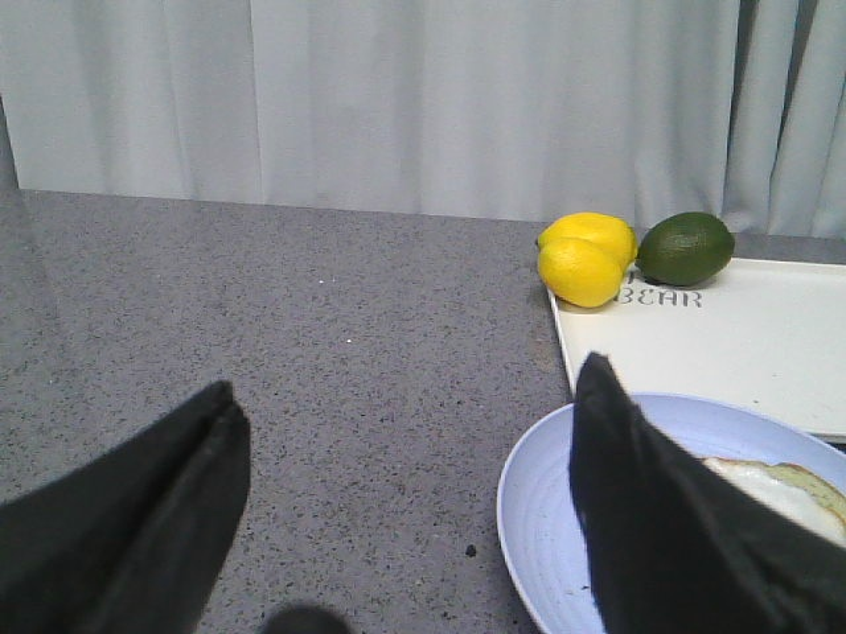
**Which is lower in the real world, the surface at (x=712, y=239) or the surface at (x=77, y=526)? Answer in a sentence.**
It's the surface at (x=712, y=239).

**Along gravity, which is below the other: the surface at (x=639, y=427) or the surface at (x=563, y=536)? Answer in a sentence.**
The surface at (x=563, y=536) is lower.

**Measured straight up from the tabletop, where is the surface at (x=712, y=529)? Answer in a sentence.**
Its height is 229 millimeters.

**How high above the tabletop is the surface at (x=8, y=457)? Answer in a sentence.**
It's 0 millimeters up.

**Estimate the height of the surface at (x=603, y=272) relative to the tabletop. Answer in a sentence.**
It's 45 millimeters up.

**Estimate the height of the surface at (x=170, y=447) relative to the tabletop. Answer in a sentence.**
It's 227 millimeters up.

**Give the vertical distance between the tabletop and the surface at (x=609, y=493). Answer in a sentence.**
Its height is 214 millimeters.

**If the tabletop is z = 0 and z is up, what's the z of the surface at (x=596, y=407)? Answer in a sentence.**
Its height is 221 millimeters.

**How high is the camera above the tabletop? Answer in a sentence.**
It's 287 millimeters up.

